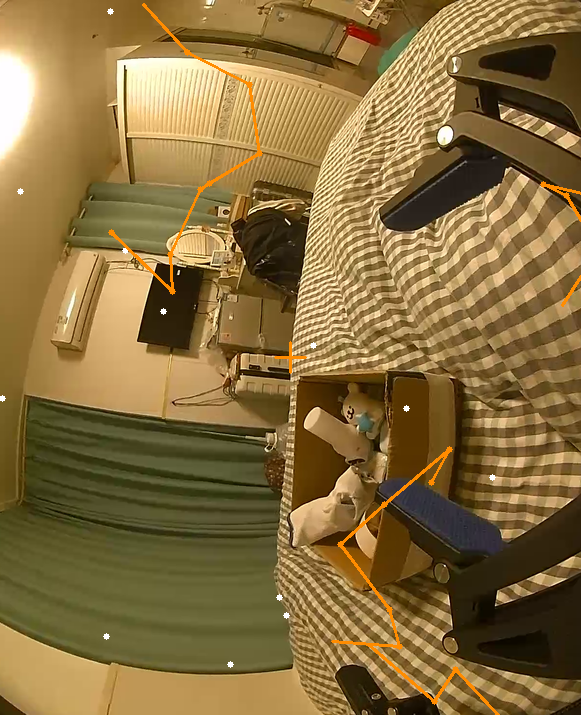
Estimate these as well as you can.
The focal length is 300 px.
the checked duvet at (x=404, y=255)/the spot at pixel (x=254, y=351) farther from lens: the spot at pixel (x=254, y=351)
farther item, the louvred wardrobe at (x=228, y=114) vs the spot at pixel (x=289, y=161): the spot at pixel (x=289, y=161)
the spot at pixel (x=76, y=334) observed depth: 2.0 meters
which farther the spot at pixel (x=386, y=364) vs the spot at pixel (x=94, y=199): the spot at pixel (x=94, y=199)
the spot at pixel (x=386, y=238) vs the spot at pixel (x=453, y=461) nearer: the spot at pixel (x=453, y=461)
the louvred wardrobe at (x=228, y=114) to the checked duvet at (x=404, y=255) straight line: 2.5 meters
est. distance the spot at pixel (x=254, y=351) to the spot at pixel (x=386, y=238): 1.8 meters
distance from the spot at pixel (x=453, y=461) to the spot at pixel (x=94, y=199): 3.6 meters
